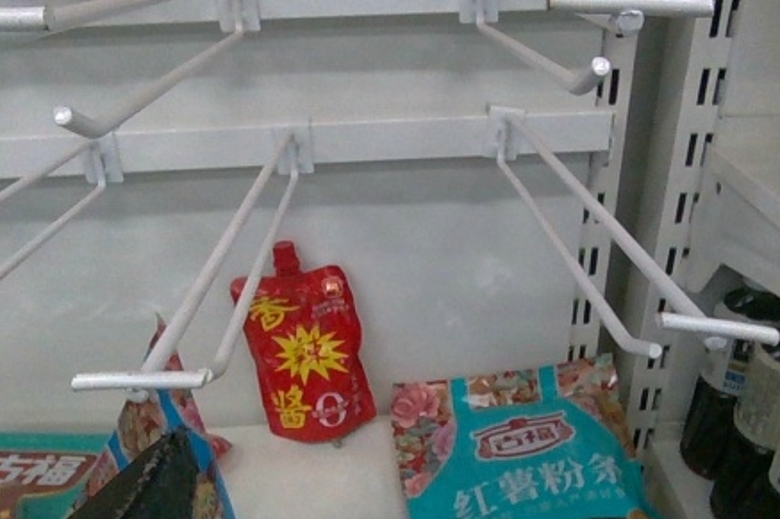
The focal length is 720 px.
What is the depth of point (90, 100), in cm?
47.8
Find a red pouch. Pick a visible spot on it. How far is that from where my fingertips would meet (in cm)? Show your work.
Where the fingertips would meet: at (480, 466), depth ~ 10.0 cm
Red pouch: at (304, 327), depth ~ 58.4 cm
Forward = object depth - fingertip depth = 58.4 - 10.0 = 48.4 cm
Right of the fingertips ~ -10.1 cm
Down from the fingertips ~ -0.4 cm
Straight-line distance = sqrt(forward**2 + right**2 + down**2) = sqrt(48.4**2 + (-10.1)**2 + (-0.4)**2) = 49.4 cm
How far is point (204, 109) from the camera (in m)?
0.49
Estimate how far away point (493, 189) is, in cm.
55.4
